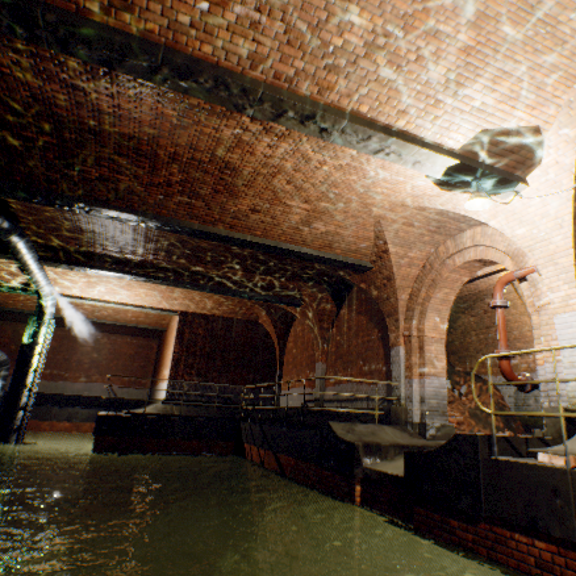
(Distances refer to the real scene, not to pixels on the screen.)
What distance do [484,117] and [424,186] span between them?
6.63 ft

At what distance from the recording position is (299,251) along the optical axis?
10.7m

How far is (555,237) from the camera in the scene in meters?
6.96

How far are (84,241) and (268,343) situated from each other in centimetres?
1006

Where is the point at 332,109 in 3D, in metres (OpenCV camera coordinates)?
(0.63, -2.49, 5.71)

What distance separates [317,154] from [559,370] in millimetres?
5525

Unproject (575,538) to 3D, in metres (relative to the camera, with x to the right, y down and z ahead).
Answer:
(2.95, 2.55, 4.27)

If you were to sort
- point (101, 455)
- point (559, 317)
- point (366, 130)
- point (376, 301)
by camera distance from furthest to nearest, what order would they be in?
point (101, 455)
point (376, 301)
point (559, 317)
point (366, 130)

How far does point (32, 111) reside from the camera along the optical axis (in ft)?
23.0

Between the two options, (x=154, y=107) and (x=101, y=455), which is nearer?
(x=154, y=107)

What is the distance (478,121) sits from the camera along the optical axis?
19.3ft

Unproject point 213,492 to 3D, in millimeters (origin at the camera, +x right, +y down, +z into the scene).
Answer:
(-2626, 7353, 15879)

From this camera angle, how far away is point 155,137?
24.2 feet

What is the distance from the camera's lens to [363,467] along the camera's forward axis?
8.48 m

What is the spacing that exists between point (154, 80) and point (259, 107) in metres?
1.37

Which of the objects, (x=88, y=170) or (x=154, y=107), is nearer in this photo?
(x=154, y=107)

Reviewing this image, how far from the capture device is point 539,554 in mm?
4677

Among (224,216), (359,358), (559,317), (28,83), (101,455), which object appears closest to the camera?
(28,83)

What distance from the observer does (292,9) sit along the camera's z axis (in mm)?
4577

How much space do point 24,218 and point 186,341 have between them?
8.95 metres

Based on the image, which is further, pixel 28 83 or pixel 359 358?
pixel 359 358

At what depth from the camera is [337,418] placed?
13.3 m

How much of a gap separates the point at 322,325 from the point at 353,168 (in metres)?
9.01
